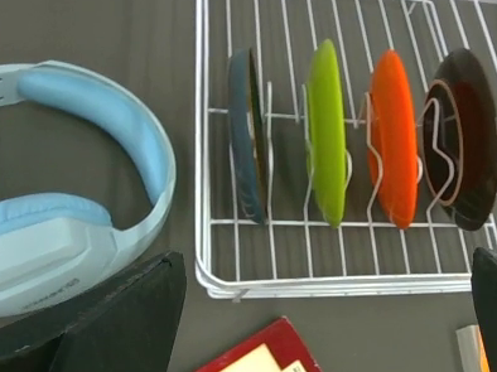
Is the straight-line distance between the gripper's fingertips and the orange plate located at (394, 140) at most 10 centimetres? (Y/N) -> N
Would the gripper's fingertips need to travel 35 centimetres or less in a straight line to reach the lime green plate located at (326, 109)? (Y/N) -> Y
